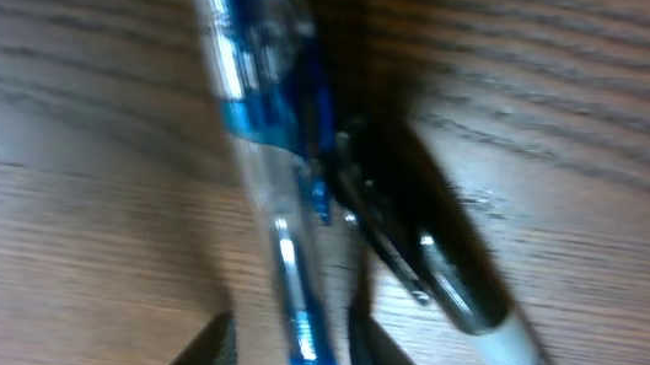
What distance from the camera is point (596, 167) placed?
2.85 inches

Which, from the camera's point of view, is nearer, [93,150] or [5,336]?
[93,150]

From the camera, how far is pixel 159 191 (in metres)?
0.076

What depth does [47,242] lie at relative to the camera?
0.084 metres

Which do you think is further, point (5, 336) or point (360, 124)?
point (5, 336)

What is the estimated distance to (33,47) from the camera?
0.060 m

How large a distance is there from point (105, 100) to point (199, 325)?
60mm

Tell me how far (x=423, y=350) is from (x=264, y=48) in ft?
0.276

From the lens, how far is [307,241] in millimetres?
75

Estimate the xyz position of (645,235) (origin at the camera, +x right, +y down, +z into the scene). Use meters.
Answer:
(0.061, 0.010, 0.081)

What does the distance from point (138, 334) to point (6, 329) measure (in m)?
0.038

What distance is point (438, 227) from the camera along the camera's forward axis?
7.0 centimetres

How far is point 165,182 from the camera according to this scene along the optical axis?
75 millimetres

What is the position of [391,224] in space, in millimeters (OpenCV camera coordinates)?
(11, 7, 68)

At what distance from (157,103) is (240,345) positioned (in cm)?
6.8

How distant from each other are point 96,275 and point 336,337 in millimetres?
60

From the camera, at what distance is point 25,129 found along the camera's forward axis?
0.068 m

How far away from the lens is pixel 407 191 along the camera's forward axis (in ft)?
0.221

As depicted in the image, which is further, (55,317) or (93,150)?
(55,317)

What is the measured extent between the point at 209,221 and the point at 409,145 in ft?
0.137

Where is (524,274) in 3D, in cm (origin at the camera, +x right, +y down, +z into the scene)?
(4.2, 1.9, 8.7)
